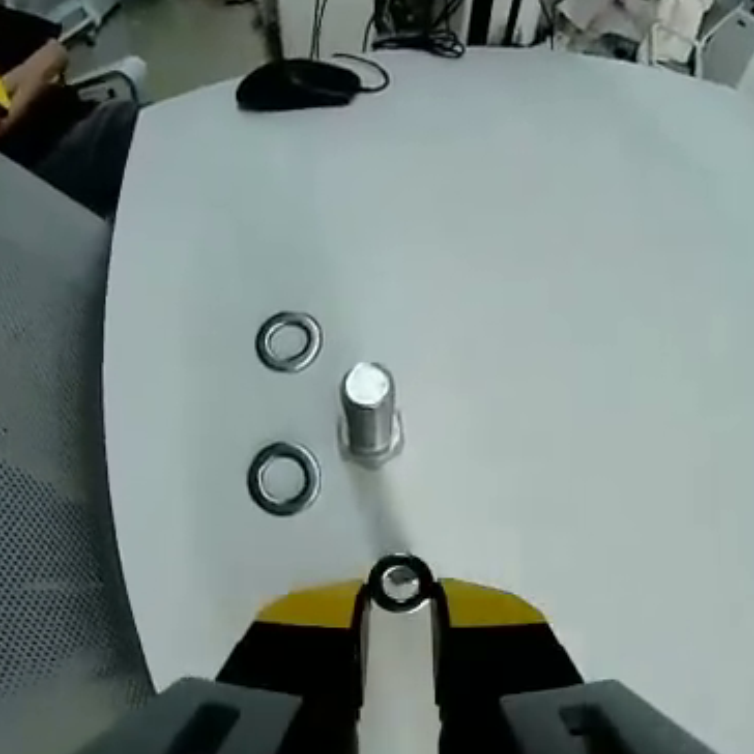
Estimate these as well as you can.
To pick up the small washer at (286, 322), how wide is it across? In cm, please.
=> 3.6 cm
What distance separates the small washer at (286, 322) from the camera? In cm, please.
=> 23.8 cm
Tell me the distance from the viewpoint to the large silver bolt at (369, 427). In cm, please.
=> 16.9 cm
